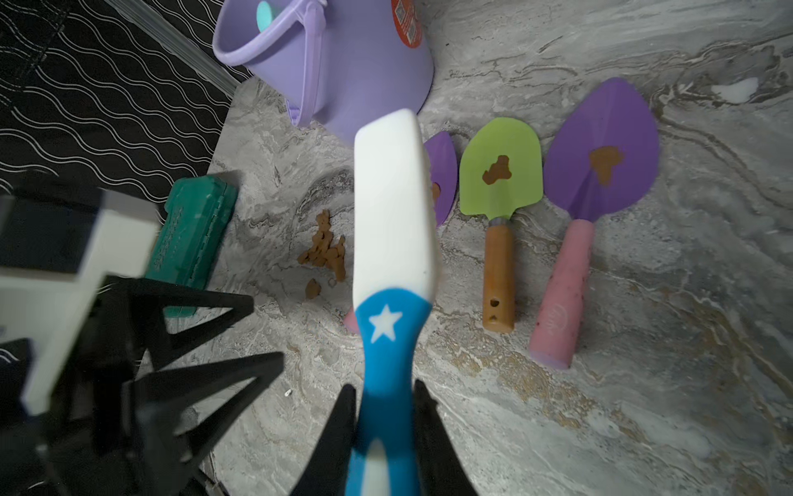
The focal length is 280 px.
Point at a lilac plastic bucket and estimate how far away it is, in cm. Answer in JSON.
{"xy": [364, 78], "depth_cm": 27.7}
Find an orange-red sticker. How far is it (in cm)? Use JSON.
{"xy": [408, 22], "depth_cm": 28.0}
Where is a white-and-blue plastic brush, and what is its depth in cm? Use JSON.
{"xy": [392, 205], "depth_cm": 11.4}
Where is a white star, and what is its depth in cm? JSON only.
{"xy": [384, 322], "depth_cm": 9.2}
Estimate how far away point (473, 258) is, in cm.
26.0
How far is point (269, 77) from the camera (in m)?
0.257
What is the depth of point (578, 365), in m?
0.197
